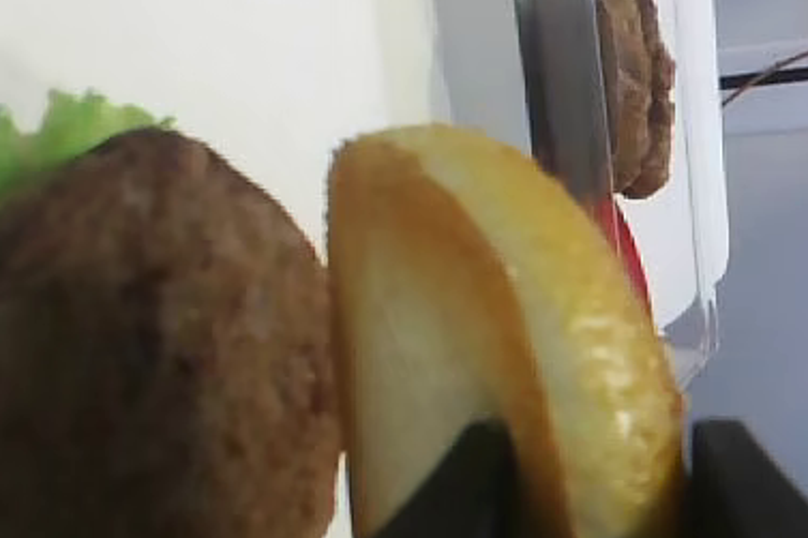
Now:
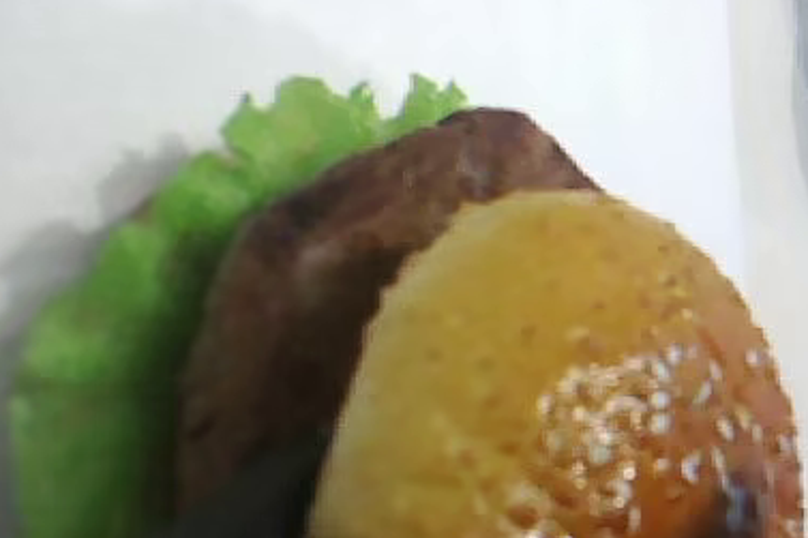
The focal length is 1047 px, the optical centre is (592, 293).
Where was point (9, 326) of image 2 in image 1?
out of view
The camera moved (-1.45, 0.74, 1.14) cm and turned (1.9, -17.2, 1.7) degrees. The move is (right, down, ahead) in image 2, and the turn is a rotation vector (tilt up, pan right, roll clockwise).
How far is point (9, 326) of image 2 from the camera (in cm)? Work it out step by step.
Match in image 1: out of view, so can't triangulate
Depth ~ 13.7 cm
